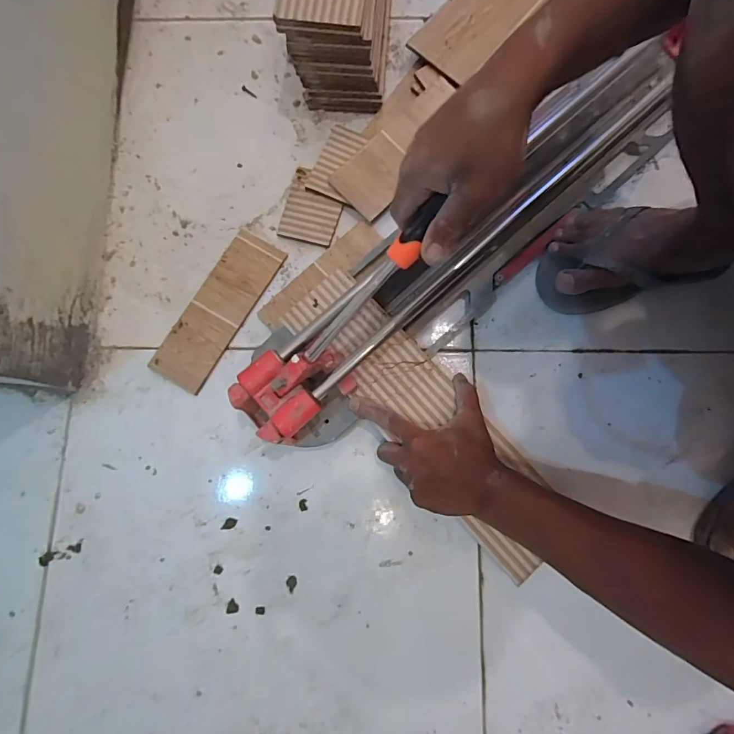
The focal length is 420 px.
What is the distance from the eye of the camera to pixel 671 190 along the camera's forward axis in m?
0.520

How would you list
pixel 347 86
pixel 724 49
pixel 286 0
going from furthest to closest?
pixel 347 86 > pixel 286 0 > pixel 724 49

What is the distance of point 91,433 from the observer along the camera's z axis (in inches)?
21.05

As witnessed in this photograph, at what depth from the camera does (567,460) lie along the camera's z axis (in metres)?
0.491

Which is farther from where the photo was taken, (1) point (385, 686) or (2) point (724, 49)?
(1) point (385, 686)

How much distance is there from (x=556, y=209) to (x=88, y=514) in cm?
68.2

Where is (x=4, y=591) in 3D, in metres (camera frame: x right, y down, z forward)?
(-0.416, 0.257, 0.517)

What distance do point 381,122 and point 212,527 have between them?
554 mm

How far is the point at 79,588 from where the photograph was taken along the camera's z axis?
50.9 centimetres

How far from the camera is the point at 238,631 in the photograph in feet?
1.608

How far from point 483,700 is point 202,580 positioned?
13.28 inches

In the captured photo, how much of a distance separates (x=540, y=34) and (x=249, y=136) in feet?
1.444

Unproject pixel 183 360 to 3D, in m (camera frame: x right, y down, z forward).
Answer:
(-0.226, -0.010, 0.533)

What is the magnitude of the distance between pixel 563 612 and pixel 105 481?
552 mm

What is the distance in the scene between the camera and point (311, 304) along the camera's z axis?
50.6 cm

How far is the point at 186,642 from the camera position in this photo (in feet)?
1.618

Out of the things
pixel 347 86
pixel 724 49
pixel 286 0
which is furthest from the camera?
pixel 347 86

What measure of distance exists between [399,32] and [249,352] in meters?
0.509

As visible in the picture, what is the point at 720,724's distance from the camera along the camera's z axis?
17.25 inches

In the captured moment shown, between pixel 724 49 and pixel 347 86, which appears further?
pixel 347 86

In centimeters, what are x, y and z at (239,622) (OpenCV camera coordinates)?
(-14.1, 28.4, 49.2)

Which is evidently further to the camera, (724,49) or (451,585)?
(451,585)

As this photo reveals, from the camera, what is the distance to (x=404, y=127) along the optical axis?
0.540 meters
